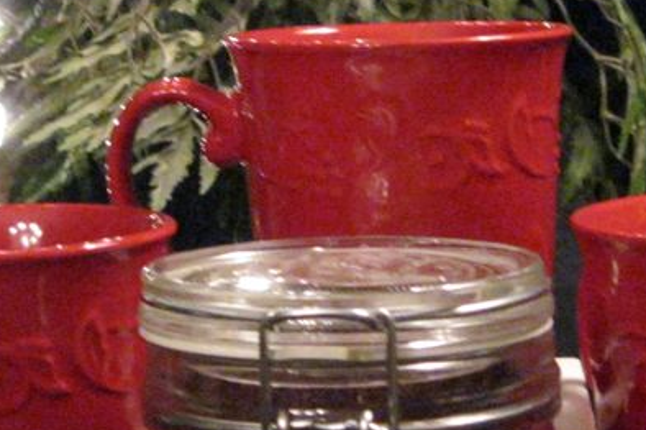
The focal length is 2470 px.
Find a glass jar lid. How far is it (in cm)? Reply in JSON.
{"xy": [346, 299], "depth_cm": 57.6}
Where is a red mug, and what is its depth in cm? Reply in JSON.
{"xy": [384, 130], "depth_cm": 69.3}
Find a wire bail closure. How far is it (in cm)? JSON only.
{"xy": [312, 427], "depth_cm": 56.4}
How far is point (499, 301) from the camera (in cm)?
58.2
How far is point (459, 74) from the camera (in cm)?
69.1
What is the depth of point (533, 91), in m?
0.71
